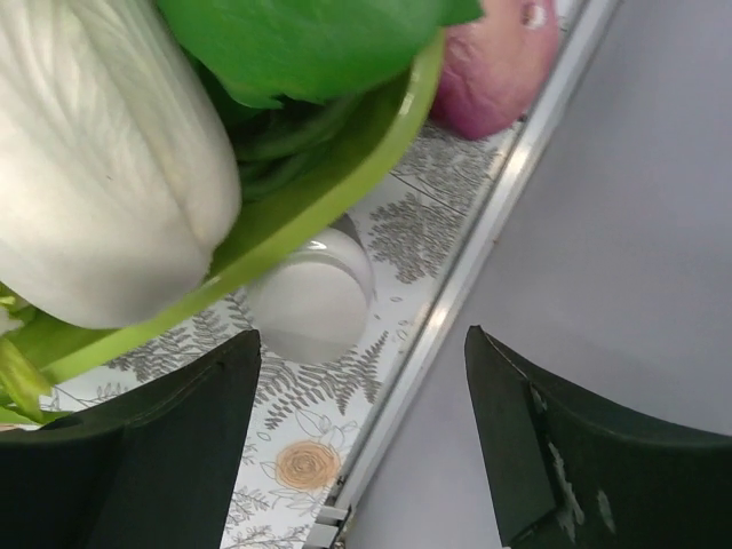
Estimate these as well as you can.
Question: Does the gap between the lens and the lime-green tray at pixel (343, 170) exceed 0.09 m? Answer yes or no.
Answer: Yes.

Question: Please report how much more distance separates the camera from point (58, 358) than from point (29, 207). Answer in a sentence.
Answer: Along the optical axis, point (58, 358) is offset behind point (29, 207) by 0.065 m.

Question: Could you check which is nearer to the camera, point (418, 364) or point (84, 261)? Answer in a sentence.
Answer: When point (418, 364) and point (84, 261) are compared by distance to the camera, the closer is point (84, 261).

Question: Compare the depth of point (501, 339) and point (700, 95). Which is farther? Answer in a sentence.
Answer: Between point (501, 339) and point (700, 95), the more distant from the lens is point (501, 339).

Question: How far does point (461, 530) lie from the point of view of this shot? Answer in a sentence.
Answer: From the viewpoint of this photo, point (461, 530) is 0.233 m away.

Question: Give me the direct distance from point (461, 530) to point (418, 364). Answer in a sentence.
Answer: The direct distance between point (461, 530) and point (418, 364) works out to 0.093 m.

